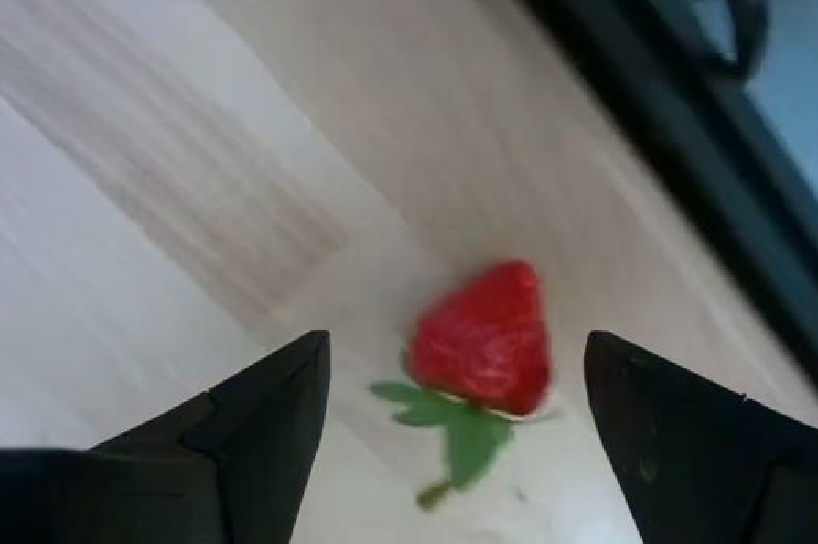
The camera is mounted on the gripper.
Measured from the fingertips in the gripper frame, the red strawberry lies 3 mm right, 4 mm up and 3 mm back.
